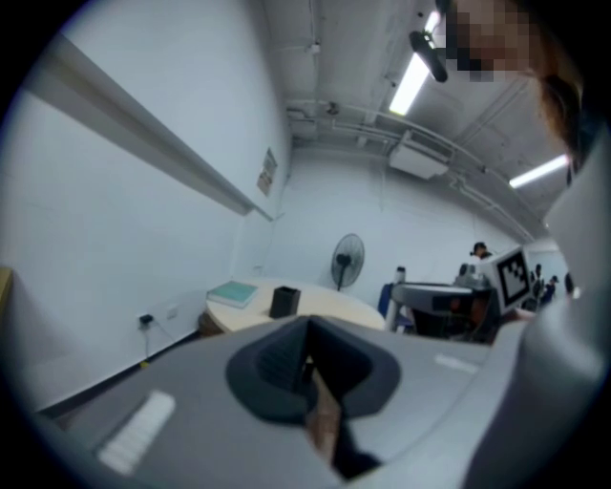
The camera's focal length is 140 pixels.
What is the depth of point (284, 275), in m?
2.247
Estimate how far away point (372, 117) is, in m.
1.611
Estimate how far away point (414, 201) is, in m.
2.264
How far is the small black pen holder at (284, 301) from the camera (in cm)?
52.6
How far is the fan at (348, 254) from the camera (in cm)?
211.9
